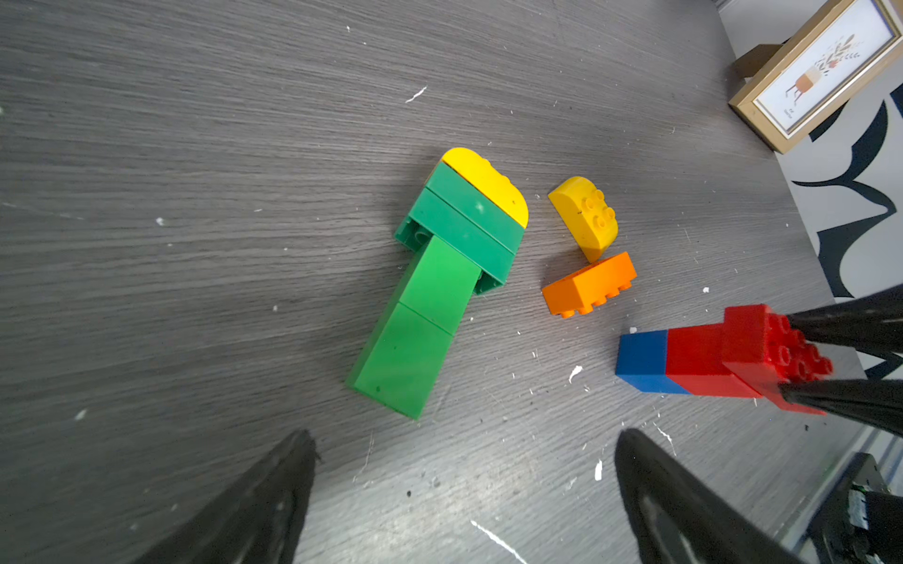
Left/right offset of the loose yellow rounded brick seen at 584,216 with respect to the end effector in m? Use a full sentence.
The side-to-side move that centers the gripper on the loose yellow rounded brick seen at 584,216 is 0.093 m to the right.
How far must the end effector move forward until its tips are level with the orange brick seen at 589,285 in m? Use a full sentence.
The approach depth from the fingertips to the orange brick seen at 589,285 is about 0.114 m.
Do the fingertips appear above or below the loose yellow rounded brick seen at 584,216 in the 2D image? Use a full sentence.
In the 2D image, the fingertips are below the loose yellow rounded brick seen at 584,216.
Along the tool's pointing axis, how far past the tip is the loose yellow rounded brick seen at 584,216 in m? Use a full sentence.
The gripper's remaining advance to be level with the loose yellow rounded brick seen at 584,216 is 0.166 m.
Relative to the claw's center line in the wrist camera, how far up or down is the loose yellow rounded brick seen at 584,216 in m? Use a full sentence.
In the end effector's frame, the loose yellow rounded brick seen at 584,216's up/down displacement from the approach line is 0.015 m up.
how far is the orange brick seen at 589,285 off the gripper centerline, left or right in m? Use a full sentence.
Measured left/right from the fingertips, the orange brick seen at 589,285 sits 0.083 m to the right.
